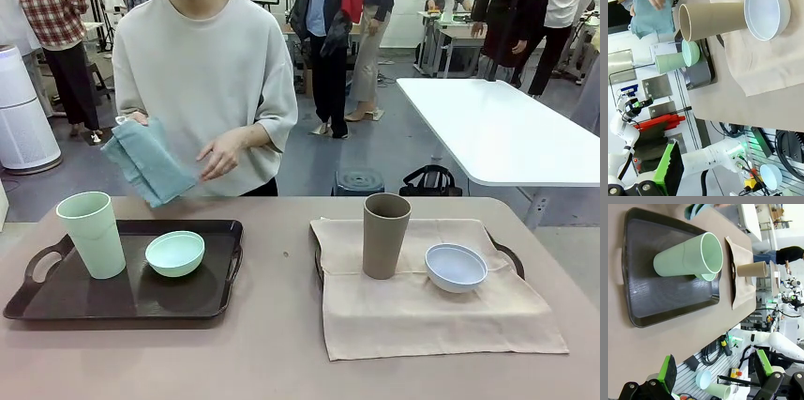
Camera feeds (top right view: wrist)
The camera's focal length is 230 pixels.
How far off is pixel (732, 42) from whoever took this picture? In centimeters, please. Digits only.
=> 63.2
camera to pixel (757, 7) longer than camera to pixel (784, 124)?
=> no
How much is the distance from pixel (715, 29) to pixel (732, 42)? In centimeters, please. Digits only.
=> 14.3
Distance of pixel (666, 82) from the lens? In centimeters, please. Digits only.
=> 452.6
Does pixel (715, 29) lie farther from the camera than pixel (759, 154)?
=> no
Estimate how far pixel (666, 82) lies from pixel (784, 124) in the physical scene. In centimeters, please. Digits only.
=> 412.4
